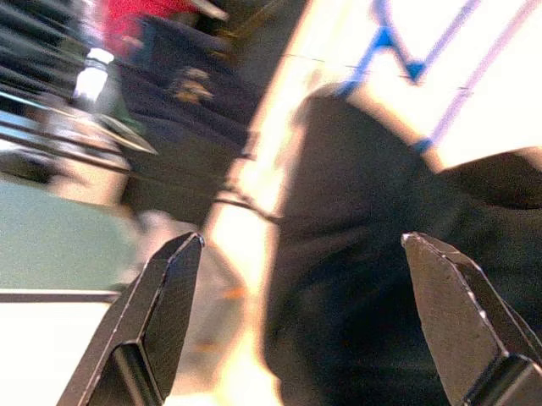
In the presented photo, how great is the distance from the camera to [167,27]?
34.83 inches

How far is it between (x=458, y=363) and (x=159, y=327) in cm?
6.9

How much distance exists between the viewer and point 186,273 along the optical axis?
9.8 centimetres

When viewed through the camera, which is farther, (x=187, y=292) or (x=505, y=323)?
(x=187, y=292)

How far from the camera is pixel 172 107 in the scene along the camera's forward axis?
91.3 cm

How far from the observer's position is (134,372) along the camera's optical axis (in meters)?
0.070

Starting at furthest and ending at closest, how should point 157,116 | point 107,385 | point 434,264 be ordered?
point 157,116
point 434,264
point 107,385

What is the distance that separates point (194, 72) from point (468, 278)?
3.249 feet

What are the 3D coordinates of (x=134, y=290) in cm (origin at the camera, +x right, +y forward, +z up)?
(-3.2, 7.9, -2.1)

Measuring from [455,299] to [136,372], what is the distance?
0.073 metres

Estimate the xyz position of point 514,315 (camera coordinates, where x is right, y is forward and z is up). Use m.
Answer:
(0.051, 0.072, -0.024)

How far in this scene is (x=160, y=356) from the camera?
0.076 metres

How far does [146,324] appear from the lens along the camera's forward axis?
70 mm

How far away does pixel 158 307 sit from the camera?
7.6 centimetres

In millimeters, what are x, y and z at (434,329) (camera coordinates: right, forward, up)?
(43, 92, -35)

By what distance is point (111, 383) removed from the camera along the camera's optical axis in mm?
65

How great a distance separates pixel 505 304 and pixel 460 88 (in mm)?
923

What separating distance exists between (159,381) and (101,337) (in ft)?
0.058

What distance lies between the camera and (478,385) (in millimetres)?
74

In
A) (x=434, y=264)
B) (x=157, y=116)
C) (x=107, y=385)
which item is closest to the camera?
(x=107, y=385)

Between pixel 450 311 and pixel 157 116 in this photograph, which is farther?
pixel 157 116

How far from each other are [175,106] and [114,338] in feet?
3.030

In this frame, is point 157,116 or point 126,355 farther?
point 157,116
